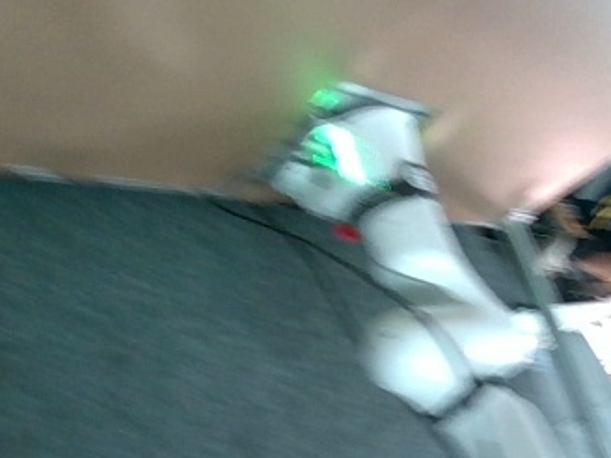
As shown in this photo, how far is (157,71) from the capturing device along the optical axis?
0.835 metres

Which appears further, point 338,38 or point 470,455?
point 338,38

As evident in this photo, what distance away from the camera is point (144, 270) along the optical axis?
3.300 feet

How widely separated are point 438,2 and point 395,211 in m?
0.261

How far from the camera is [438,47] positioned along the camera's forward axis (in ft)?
3.130

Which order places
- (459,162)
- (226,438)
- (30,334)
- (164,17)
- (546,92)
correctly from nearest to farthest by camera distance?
(164,17) < (30,334) < (226,438) < (546,92) < (459,162)

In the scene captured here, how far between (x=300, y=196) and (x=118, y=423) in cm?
40.9

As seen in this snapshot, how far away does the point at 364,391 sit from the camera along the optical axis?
1.164 metres

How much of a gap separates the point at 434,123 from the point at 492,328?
376 mm

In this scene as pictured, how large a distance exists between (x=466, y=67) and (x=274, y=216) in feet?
1.318

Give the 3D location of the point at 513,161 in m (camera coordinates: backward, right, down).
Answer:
(-1.349, 0.392, -0.128)

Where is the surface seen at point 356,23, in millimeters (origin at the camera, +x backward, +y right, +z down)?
(-864, 61, -237)

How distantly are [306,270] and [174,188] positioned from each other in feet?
0.900

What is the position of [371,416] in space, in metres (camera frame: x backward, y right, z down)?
(-1.142, 0.107, 0.303)

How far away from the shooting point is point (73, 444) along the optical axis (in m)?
0.813

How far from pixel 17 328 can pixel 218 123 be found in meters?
0.348

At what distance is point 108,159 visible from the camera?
95.0 centimetres

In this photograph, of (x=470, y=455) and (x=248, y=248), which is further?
(x=248, y=248)

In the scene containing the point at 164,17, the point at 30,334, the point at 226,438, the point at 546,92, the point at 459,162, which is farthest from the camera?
the point at 459,162

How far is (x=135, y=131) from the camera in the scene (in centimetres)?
91.8

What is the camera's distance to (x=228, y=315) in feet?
3.489

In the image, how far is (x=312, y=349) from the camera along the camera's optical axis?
113.9cm

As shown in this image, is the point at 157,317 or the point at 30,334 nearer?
the point at 30,334
